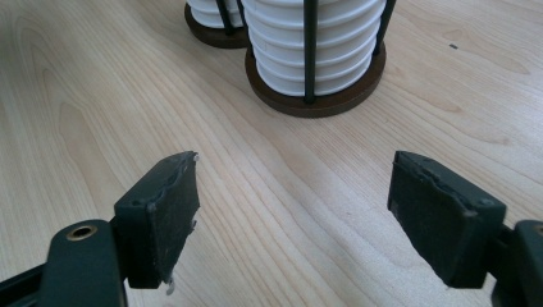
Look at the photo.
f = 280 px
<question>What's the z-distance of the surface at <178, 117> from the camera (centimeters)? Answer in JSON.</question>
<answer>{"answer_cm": 22.1}</answer>
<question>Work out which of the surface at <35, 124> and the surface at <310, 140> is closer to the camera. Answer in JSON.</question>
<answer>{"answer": "surface at <310, 140>"}</answer>
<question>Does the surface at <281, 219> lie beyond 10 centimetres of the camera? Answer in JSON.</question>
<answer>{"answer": true}</answer>
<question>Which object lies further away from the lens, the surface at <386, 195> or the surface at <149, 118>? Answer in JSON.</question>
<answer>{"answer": "surface at <149, 118>"}</answer>
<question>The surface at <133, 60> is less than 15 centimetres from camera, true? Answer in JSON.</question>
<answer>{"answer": false}</answer>
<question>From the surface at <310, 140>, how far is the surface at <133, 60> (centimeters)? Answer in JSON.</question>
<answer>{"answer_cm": 18.6}</answer>
